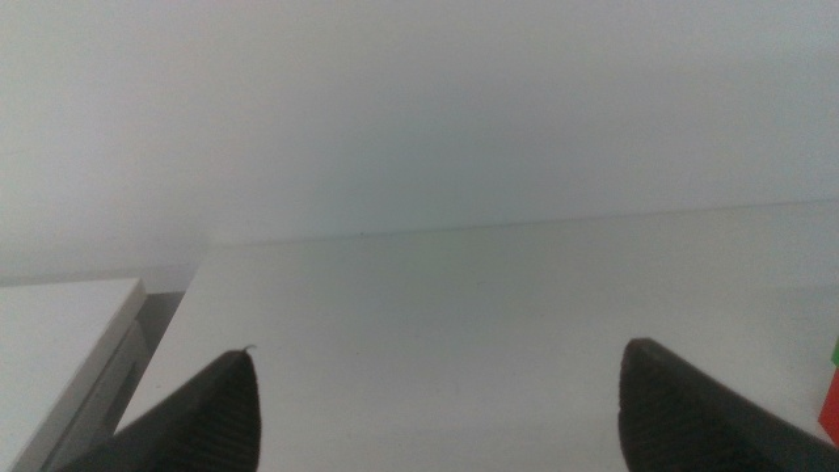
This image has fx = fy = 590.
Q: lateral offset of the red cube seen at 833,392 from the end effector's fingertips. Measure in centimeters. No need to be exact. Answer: Estimate: 26 centimeters right.
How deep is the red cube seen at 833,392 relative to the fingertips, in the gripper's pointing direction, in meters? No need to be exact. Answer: The red cube seen at 833,392 is 0.21 meters ahead.
